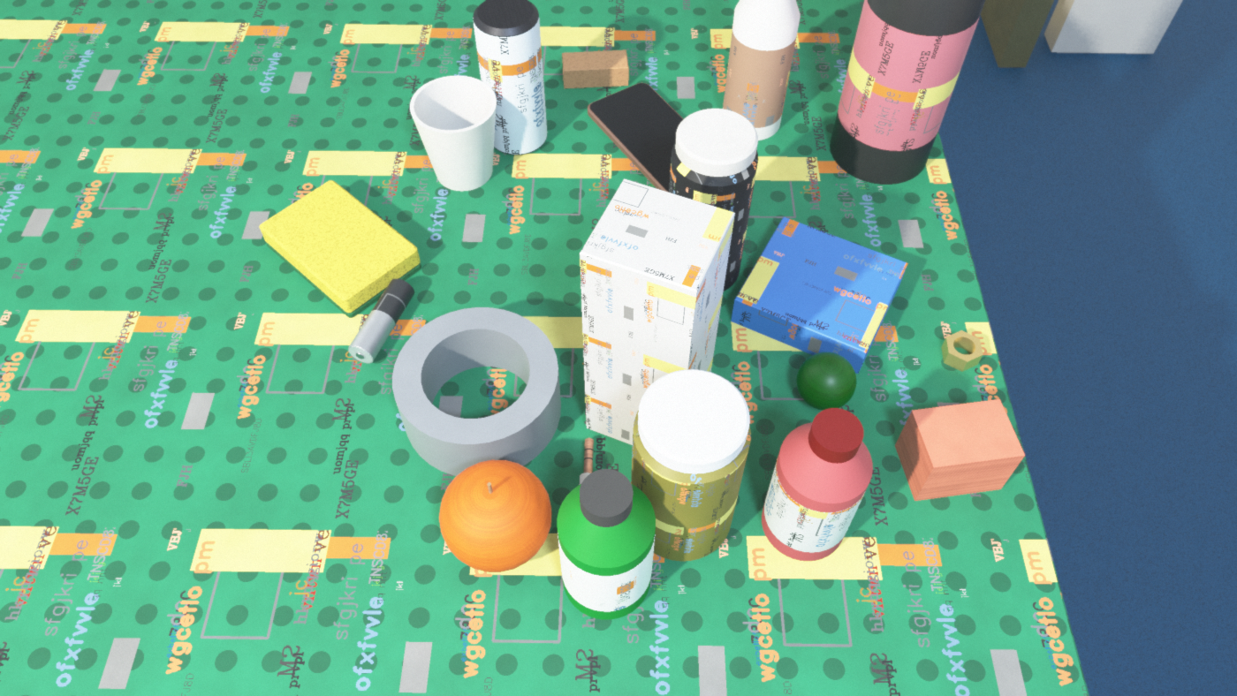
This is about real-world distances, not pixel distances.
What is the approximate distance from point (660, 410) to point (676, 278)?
3.03 inches

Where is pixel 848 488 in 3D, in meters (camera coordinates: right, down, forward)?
(0.137, 0.084, 0.573)

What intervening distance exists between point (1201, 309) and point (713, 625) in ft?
5.04

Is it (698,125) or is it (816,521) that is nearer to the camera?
(816,521)

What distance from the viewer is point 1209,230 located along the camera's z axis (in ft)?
6.13

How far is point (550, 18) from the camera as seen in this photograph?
0.98m

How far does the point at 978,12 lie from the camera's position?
726 mm

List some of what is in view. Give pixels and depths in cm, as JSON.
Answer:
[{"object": "ball", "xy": [826, 381], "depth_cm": 68.2}, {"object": "can", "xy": [512, 71], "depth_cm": 78.9}]

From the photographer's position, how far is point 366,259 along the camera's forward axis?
763 mm

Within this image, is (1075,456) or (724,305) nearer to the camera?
(724,305)

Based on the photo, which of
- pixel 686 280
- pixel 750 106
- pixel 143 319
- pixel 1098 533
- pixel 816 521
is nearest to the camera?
pixel 686 280

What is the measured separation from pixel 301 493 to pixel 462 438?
0.13m

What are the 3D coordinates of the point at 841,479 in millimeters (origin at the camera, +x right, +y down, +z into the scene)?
(132, 77, 569)

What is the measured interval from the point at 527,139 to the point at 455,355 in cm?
23.9

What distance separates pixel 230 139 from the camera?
87.8 centimetres

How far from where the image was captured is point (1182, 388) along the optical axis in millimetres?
1657

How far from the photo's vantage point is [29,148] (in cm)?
86.9

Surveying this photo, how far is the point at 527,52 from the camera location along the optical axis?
2.561 feet
